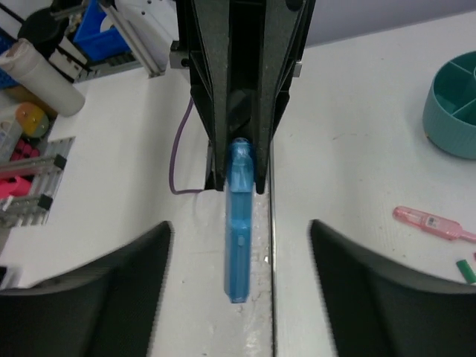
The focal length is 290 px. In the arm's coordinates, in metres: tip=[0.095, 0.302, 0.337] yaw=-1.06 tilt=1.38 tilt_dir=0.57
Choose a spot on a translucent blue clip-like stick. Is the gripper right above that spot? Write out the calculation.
Translucent blue clip-like stick: pixel (238, 193)
Going straight down, the gripper lands at: (241, 218)
Error right in the image ≈ 0.006 m
Error up in the image ≈ 0.001 m
Image right, in the arm's axes = (cos(yaw), sin(yaw)) = (cos(-1.06), sin(-1.06)) = (0.489, -0.872)
Image up, in the arm's axes = (-sin(yaw), cos(yaw)) = (0.872, 0.489)
Move = error right × image right + error up × image up = 0.006 × (0.489, -0.872) + 0.001 × (0.872, 0.489) = (0.004, -0.005) m
New position = tip + move = (0.095, 0.302) + (0.004, -0.005) = (0.099, 0.297) m
Distance to move = √(0.004² + (-0.005)²) = 0.006 m
Lined up (within 0.02 m)? 0.006 < 0.02, so yes
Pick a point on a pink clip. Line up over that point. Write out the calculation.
Pink clip: pixel (431, 221)
Going straight down, the gripper lands at: (241, 218)
Error right in the image ≈ 0.187 m
Error up in the image ≈ 0.096 m
Image right, in the arm's axes = (cos(yaw), sin(yaw)) = (cos(-1.06), sin(-1.06)) = (0.489, -0.872)
Image up, in the arm's axes = (-sin(yaw), cos(yaw)) = (0.872, 0.489)
Move = error right × image right + error up × image up = 0.187 × (0.489, -0.872) + 0.096 × (0.872, 0.489) = (0.175, -0.116) m
New position = tip + move = (0.095, 0.302) + (0.175, -0.116) = (0.270, 0.186) m
Distance to move = √(0.175² + (-0.116)²) = 0.210 m
Lined up before the move (within 0.02 m)? 0.210 ≥ 0.02, so no
